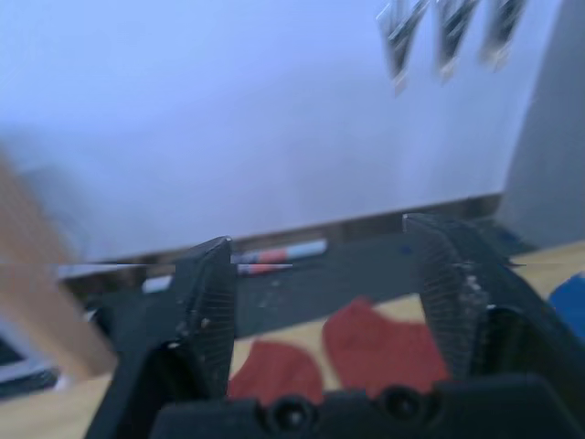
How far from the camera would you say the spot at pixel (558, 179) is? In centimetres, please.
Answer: 91.6 cm
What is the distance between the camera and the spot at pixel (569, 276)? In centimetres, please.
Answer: 33.6 cm
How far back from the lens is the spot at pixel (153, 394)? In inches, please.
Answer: 2.8 in
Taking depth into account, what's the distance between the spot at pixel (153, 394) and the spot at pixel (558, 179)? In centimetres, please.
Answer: 111.2 cm
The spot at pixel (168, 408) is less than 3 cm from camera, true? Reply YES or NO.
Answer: NO
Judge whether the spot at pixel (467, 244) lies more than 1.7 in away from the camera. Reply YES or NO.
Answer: YES
